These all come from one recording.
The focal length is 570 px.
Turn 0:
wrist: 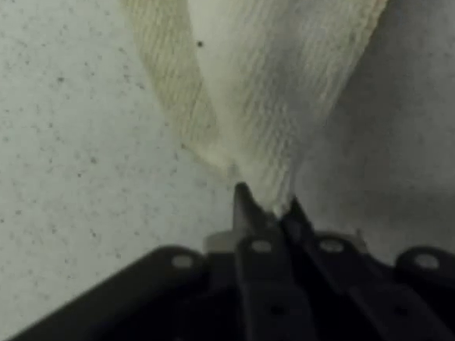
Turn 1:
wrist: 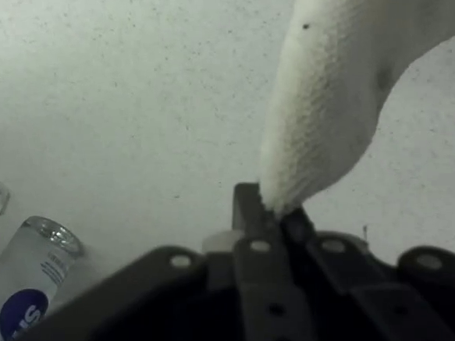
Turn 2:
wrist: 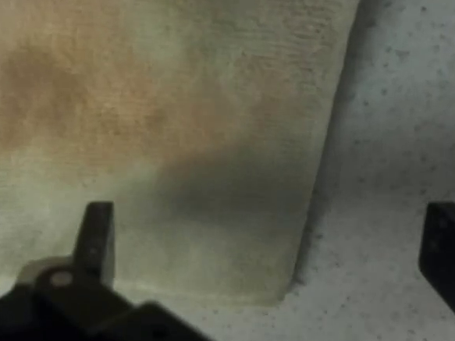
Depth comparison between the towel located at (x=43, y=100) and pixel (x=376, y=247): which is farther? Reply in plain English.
Measured from the camera, the farther of the towel located at (x=43, y=100) and pixel (x=376, y=247) is pixel (x=376, y=247).
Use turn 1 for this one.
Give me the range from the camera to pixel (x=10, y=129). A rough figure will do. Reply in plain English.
Seen from the camera, pixel (x=10, y=129) lies at a depth of 20 inches.
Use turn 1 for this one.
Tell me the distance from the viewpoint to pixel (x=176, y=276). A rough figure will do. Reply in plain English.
In camera coordinates, pixel (x=176, y=276) has a depth of 5 inches.
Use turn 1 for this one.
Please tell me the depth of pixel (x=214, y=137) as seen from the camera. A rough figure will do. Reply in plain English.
The depth of pixel (x=214, y=137) is 16 inches.
